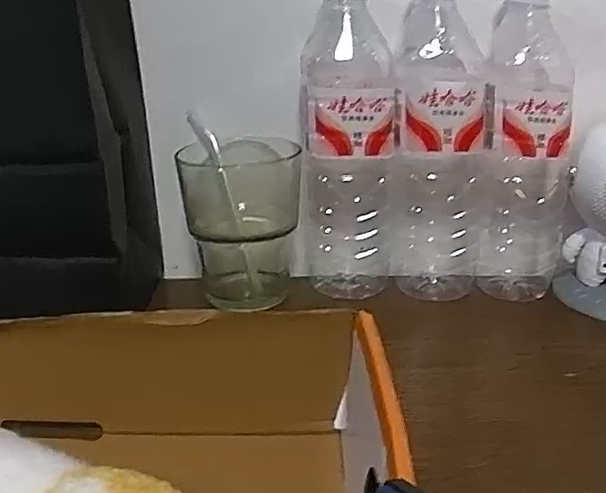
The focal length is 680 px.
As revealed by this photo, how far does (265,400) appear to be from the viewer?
0.333m

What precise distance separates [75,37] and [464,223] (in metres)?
0.286

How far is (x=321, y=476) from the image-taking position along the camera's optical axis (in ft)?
1.025

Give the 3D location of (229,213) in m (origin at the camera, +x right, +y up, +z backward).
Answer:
(-0.048, 0.022, -0.448)

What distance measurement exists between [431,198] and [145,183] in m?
0.202

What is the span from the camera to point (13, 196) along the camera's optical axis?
39.4 centimetres

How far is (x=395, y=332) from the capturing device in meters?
0.450

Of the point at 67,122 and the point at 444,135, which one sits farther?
the point at 444,135

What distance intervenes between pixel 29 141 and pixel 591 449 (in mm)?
365

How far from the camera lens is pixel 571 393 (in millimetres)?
380

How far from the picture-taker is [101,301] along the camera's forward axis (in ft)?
1.369

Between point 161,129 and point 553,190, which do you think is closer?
point 553,190

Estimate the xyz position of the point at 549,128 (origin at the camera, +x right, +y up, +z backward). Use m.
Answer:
(0.170, 0.082, -0.437)

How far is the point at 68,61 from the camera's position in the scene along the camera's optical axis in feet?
1.180

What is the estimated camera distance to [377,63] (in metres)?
0.436

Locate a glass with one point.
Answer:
[240,223]

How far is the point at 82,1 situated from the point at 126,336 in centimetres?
18.9
